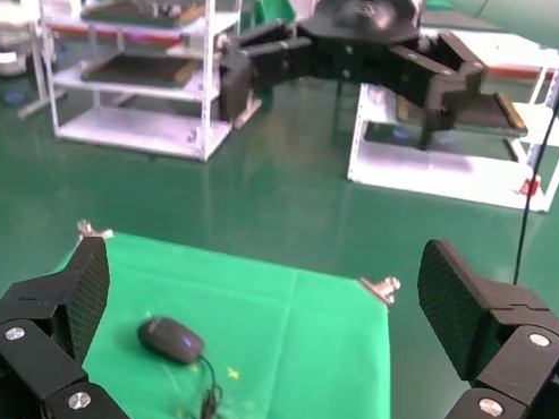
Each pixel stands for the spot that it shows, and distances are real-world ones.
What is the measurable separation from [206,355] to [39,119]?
102.08 inches

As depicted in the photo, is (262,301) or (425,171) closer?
(262,301)

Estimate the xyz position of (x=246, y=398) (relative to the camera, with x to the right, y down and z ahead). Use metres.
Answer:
(-0.045, 0.253, 0.651)

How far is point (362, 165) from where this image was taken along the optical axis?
98.22 inches

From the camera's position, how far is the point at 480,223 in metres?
2.20

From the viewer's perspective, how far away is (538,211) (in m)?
2.22

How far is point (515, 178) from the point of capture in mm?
2506

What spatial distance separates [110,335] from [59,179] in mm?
1773

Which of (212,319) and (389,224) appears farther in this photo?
(389,224)

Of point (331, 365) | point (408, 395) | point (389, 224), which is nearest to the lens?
point (331, 365)

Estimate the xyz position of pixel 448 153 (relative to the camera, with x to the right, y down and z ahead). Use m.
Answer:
(0.878, -0.293, 2.683)

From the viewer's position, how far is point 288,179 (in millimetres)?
2422

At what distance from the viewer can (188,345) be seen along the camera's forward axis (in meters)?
0.69

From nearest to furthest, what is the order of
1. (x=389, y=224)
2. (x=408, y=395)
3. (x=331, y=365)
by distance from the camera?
(x=331, y=365), (x=408, y=395), (x=389, y=224)

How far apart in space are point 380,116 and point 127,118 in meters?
1.42

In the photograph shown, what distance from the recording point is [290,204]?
223.8 centimetres

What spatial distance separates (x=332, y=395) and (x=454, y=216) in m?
1.72

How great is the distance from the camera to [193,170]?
242.6 centimetres

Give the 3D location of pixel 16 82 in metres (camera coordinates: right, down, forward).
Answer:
(-1.831, -0.890, 3.296)

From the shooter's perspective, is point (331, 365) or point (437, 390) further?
point (437, 390)

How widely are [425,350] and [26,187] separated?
181.7 centimetres

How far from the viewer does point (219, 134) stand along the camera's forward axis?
2758 mm

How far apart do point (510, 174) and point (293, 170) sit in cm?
107.0
